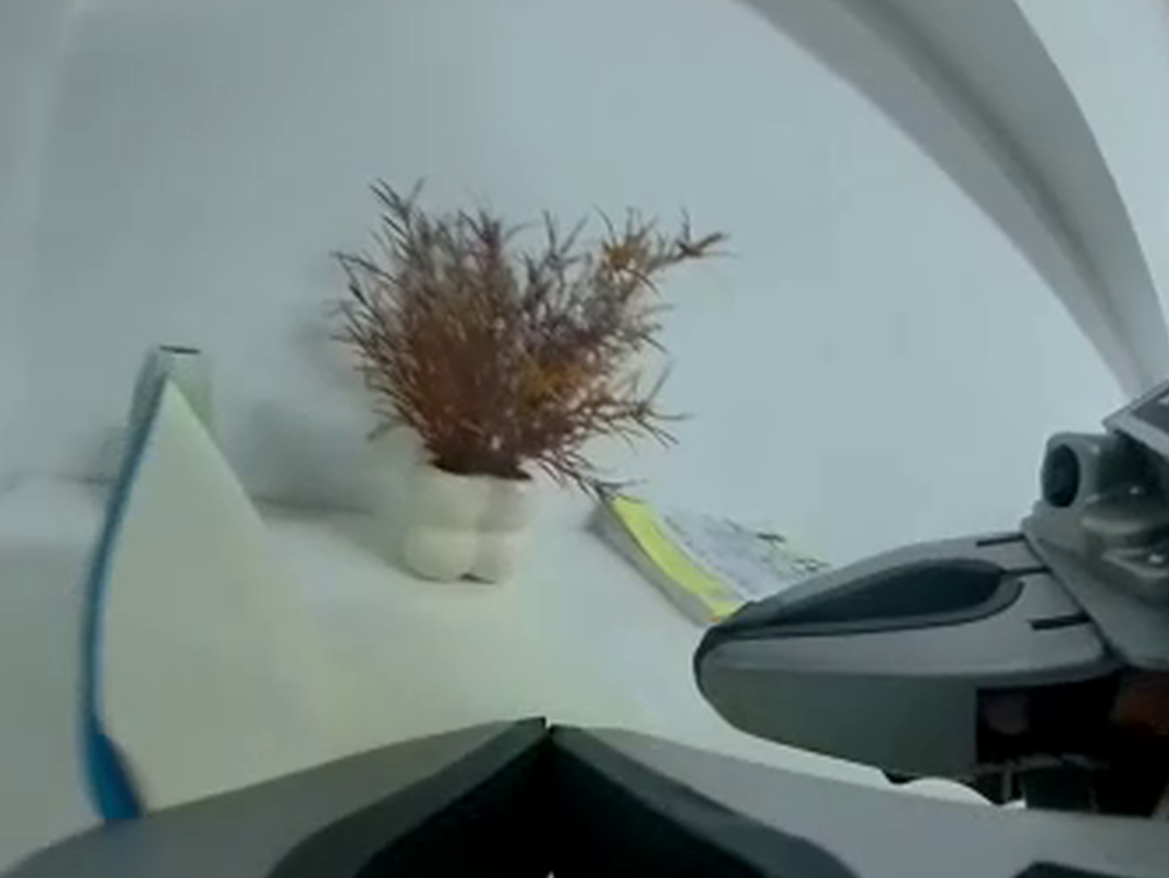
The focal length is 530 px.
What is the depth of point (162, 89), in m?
0.28
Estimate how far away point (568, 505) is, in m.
0.51
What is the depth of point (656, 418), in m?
0.52
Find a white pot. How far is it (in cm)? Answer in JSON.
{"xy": [463, 526], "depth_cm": 34.9}
